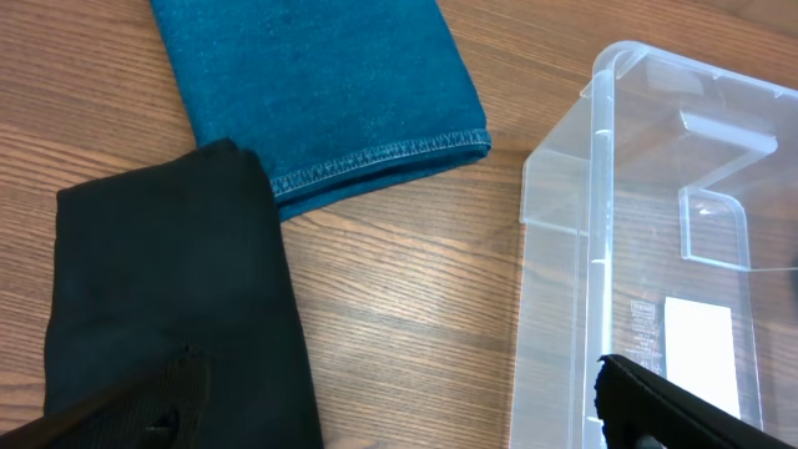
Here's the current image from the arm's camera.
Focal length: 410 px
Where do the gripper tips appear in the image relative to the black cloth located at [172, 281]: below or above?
below
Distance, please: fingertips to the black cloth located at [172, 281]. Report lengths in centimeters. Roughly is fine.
20 cm
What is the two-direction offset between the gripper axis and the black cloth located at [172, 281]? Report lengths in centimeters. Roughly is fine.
14 cm left; 7 cm down
